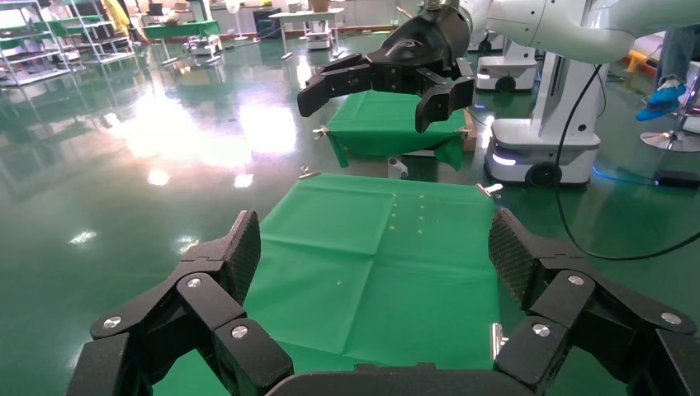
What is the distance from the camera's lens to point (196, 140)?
3171mm

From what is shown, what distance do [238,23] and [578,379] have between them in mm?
7387

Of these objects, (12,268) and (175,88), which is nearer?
(12,268)

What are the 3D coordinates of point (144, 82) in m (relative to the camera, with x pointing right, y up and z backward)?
(-2.741, 1.592, -4.742)

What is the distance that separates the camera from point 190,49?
6241 mm

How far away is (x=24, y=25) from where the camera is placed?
5341 mm

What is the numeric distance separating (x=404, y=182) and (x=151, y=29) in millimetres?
6464

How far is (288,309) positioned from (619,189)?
2.26 metres

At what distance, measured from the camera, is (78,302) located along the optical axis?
1645 mm

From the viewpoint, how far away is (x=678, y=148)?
2503mm

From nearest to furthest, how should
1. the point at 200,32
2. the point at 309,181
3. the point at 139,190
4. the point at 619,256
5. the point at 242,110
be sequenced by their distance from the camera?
the point at 309,181
the point at 619,256
the point at 139,190
the point at 242,110
the point at 200,32

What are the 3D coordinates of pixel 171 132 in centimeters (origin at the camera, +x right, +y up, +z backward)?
(-167.0, 65.2, -332.5)

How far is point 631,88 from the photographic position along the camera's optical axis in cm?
378.6

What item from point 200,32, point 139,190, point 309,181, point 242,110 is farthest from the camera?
point 200,32

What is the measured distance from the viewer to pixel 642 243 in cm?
171.7

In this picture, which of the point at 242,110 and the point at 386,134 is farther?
the point at 242,110

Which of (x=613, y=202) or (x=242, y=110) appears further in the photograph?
(x=242, y=110)

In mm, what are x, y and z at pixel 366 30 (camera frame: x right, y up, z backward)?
(301, 3224, -6719)

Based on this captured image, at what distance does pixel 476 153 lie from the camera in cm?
273.5

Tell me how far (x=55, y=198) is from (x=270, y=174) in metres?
1.44

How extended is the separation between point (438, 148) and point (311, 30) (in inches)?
229.28

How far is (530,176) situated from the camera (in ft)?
7.14

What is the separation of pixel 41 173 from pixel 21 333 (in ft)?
5.69
